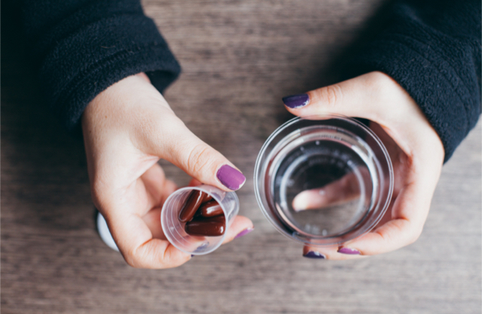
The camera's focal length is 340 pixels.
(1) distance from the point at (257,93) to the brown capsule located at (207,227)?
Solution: approximately 10.0 cm
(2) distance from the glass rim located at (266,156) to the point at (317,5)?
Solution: approximately 11.1 cm
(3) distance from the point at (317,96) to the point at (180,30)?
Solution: approximately 11.1 cm
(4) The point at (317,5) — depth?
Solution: approximately 22.5 cm
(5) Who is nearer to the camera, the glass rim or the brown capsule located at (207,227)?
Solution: the brown capsule
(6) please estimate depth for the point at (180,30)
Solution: approximately 22.8 cm
